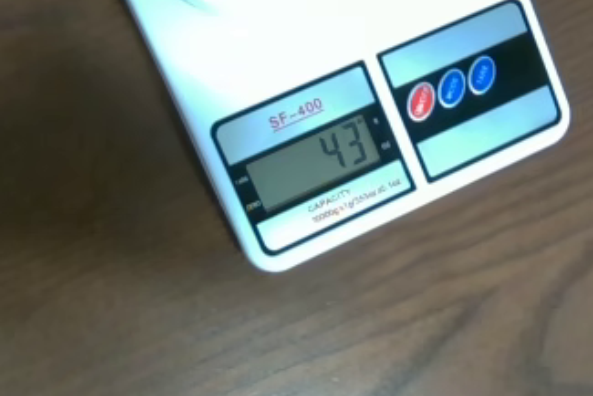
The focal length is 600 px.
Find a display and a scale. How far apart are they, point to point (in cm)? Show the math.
Display: at (334, 152), depth ≈ 23.2 cm
Scale: at (360, 70), depth ≈ 23.3 cm
Difference in the image plane ≈ 3.4 cm
Depth difference = 23.3 - 23.2 = 0.1 cm
Straight-line distance = √(difference in the image plane² + depth difference²) = √(3.4² + 0.1²) = 3.4 cm
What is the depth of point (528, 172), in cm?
26.1
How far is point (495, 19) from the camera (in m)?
0.24
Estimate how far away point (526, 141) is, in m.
0.25
